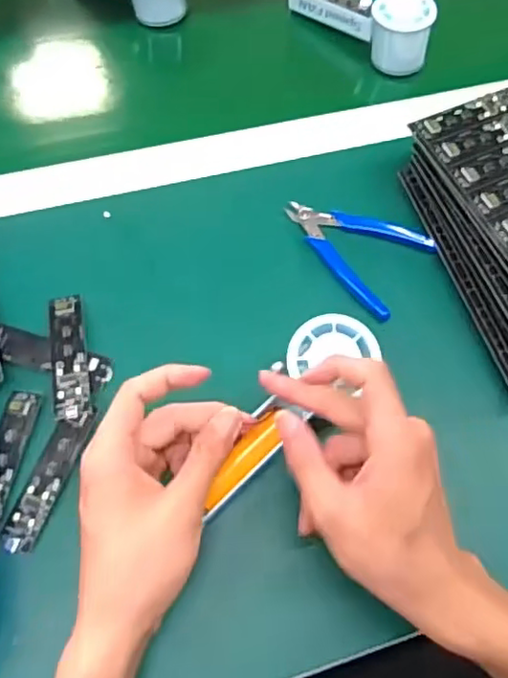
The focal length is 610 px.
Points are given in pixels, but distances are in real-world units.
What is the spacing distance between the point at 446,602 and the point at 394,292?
22.2 cm

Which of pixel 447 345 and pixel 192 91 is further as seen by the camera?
pixel 192 91

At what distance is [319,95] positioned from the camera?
62.9 centimetres

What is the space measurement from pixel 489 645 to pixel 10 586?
26.7cm

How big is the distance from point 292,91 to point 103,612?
52.5 centimetres

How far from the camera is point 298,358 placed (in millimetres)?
386

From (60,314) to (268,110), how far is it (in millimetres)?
361

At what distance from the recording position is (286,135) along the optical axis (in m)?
0.522

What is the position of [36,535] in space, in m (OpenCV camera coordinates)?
(-0.129, 0.113, 0.400)

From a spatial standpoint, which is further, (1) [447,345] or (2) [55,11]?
(2) [55,11]

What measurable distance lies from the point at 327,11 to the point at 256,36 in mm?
87

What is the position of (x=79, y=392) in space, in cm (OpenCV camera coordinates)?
(-11.4, 3.1, 42.1)

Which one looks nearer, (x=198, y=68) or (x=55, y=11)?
(x=198, y=68)

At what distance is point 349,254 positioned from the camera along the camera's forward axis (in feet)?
1.572

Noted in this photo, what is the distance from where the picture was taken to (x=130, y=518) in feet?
1.076

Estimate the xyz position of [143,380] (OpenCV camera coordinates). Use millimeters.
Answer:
(-61, 20, 352)

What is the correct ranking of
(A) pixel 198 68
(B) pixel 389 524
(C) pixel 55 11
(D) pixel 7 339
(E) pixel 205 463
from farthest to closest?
(C) pixel 55 11, (A) pixel 198 68, (D) pixel 7 339, (E) pixel 205 463, (B) pixel 389 524

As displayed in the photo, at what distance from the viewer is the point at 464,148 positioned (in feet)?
1.427

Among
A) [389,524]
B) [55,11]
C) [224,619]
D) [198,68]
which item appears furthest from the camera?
[55,11]

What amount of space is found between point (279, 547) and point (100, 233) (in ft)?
0.862

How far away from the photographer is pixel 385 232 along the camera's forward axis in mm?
474

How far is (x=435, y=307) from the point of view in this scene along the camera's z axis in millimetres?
460

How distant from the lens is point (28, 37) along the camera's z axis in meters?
1.128
